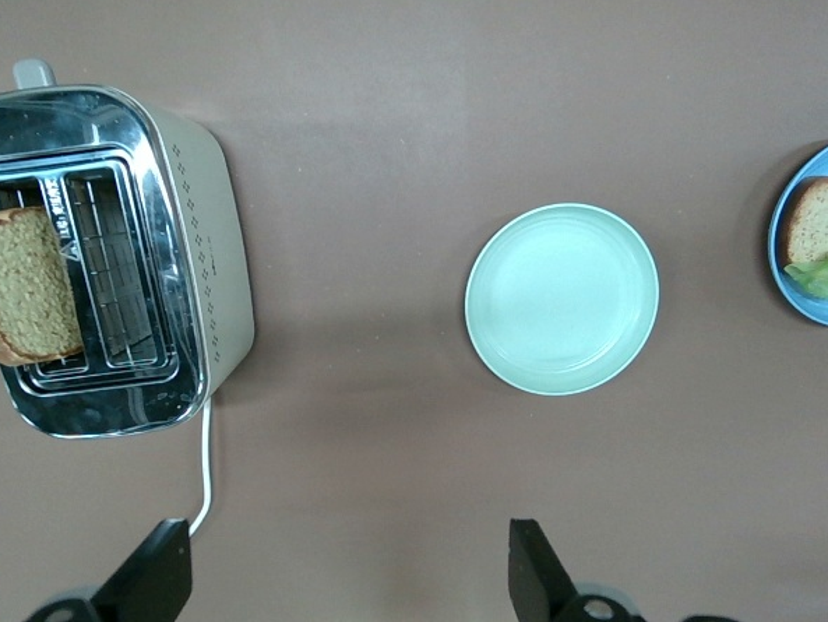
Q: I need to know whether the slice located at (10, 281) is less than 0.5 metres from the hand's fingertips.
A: Yes
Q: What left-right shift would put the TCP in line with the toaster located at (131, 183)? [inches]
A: I'd say 6.3 inches left.
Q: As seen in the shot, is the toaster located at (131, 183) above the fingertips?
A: Yes.
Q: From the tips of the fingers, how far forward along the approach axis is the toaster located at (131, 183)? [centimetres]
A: 21.1 centimetres or so.
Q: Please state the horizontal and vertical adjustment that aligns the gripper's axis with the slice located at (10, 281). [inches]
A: Move 9.3 inches left and 2.9 inches up.
